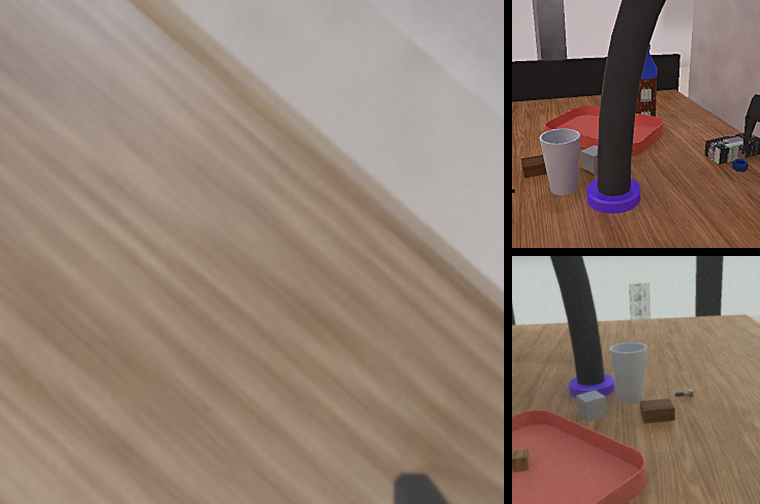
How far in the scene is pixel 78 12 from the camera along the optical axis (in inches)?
5.74

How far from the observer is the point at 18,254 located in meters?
0.155

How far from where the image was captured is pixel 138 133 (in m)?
0.147

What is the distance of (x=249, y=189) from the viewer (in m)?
0.146

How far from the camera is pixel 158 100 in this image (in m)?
0.146

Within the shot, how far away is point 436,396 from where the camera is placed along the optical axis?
146 millimetres
